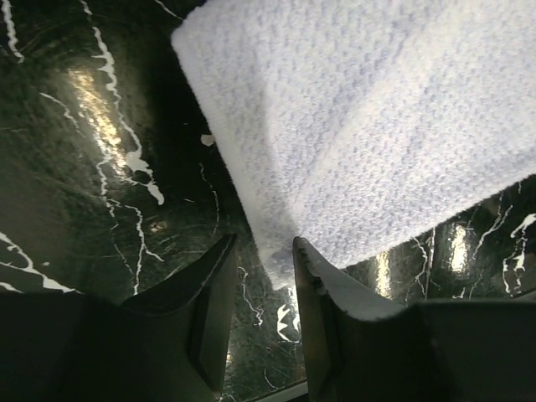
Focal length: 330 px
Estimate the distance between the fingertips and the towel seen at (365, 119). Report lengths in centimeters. 7.0
